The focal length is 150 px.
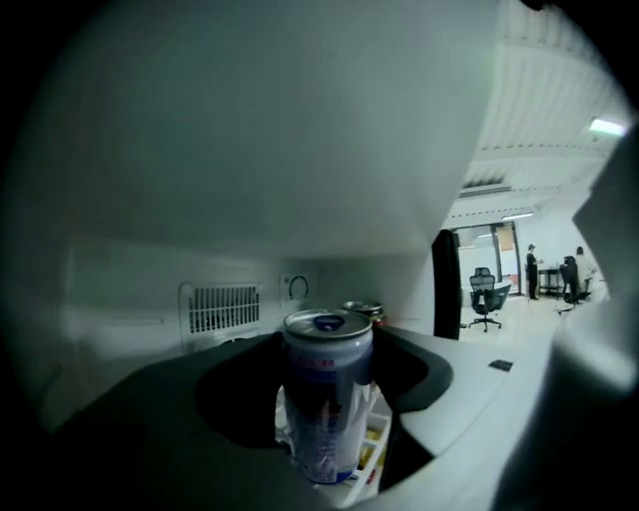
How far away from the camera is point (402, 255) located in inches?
8.74

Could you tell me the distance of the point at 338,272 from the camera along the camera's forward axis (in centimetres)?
27.2

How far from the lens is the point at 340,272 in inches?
10.60

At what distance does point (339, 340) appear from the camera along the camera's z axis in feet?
0.244

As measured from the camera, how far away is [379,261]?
23.7cm

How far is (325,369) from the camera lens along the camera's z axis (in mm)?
70

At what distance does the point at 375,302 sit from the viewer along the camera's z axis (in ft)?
0.762
